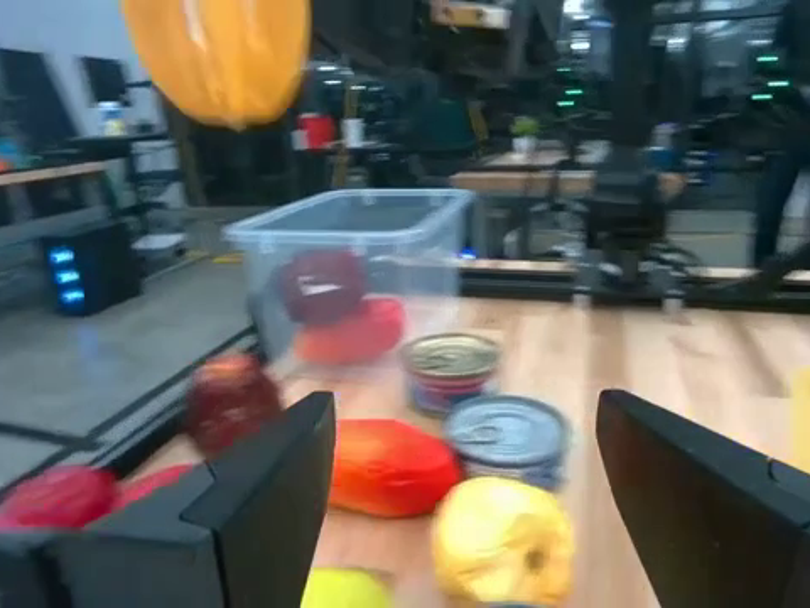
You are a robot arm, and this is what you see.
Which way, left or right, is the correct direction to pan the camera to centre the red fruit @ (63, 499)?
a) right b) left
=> b
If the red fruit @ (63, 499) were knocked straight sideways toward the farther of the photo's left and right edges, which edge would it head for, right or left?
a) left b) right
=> b
